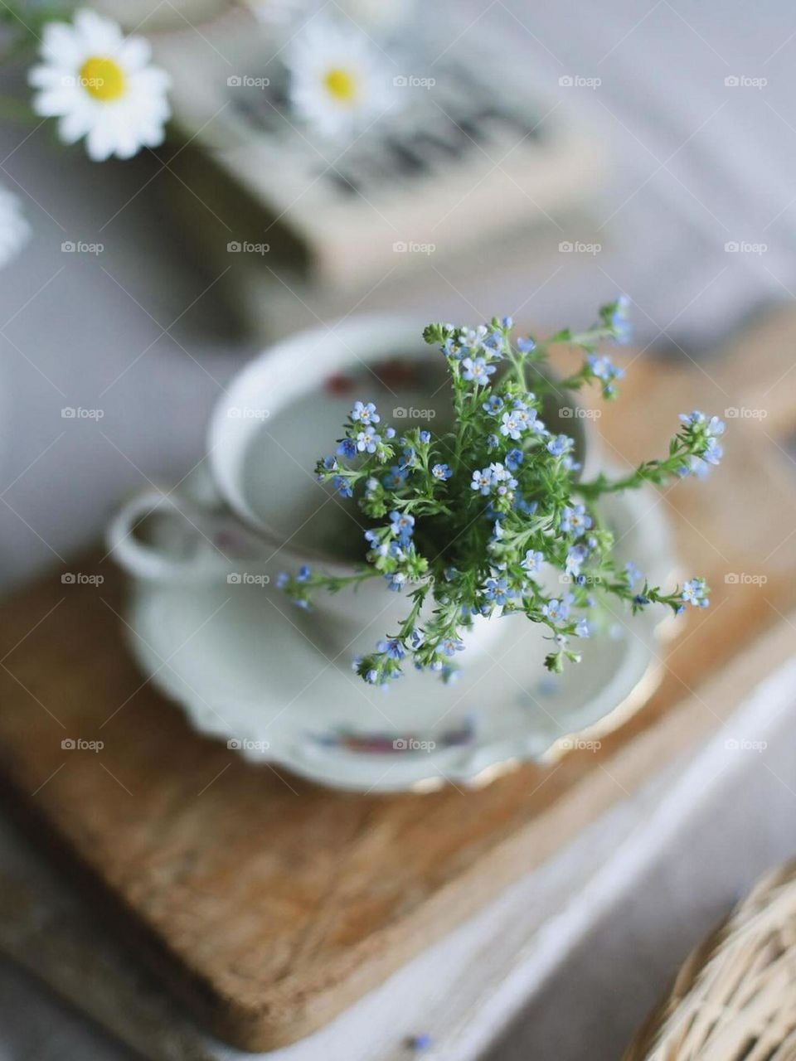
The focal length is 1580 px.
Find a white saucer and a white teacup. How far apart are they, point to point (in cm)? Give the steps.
White saucer: pixel (399, 724), depth ~ 41.5 cm
White teacup: pixel (280, 482), depth ~ 40.6 cm
Offset in the image plane ~ 7.0 cm
Depth offset = 41.5 - 40.6 = 0.9 cm
Total distance = sqrt(offset in the image plane**2 + depth offset**2) = sqrt(7.0**2 + 0.9**2) = 7.1 cm
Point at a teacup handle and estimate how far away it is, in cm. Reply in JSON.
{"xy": [203, 536], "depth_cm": 43.7}
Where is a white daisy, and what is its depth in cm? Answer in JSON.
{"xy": [99, 87], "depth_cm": 43.2}
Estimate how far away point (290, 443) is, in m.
0.414
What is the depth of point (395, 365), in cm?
42.1
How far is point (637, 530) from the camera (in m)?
0.435
